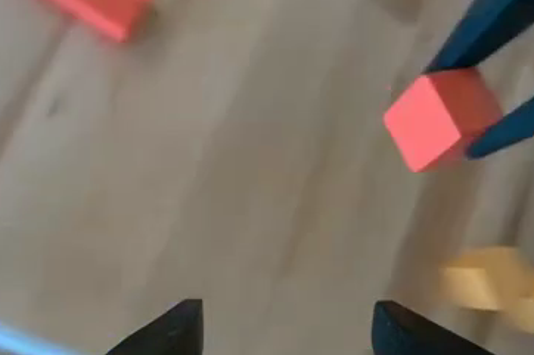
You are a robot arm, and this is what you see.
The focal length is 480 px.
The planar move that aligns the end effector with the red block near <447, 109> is 6.5 cm to the right and 4.0 cm up.
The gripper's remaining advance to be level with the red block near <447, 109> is 9.5 cm.
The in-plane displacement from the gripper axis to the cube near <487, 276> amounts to 13.1 cm to the right and 6.2 cm down.
